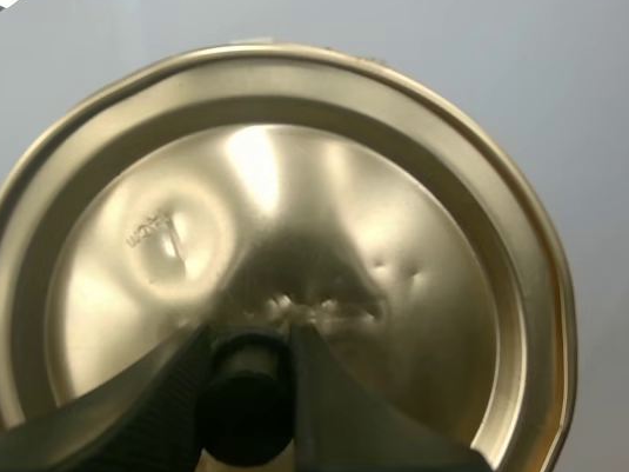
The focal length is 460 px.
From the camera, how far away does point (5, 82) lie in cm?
35.1

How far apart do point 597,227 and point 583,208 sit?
28 millimetres

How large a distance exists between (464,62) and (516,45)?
0.135ft

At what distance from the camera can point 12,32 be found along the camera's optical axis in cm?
34.6

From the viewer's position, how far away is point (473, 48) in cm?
34.6

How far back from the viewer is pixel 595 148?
39.3cm

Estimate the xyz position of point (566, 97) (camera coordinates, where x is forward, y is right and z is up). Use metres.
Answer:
(0.371, 0.203, 0.112)

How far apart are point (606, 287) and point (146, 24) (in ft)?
1.558

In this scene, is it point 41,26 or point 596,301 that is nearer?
point 41,26

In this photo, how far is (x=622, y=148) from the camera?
0.398 m

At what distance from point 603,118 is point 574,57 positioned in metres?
0.061

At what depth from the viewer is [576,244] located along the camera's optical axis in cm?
42.4

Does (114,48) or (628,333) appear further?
(628,333)

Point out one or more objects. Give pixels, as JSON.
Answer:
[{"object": "gold lid", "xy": [269, 252]}]

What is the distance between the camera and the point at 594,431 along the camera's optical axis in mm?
513

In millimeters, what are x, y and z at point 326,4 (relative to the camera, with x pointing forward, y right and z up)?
(335, 9, 172)

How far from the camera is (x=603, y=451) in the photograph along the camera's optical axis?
525mm
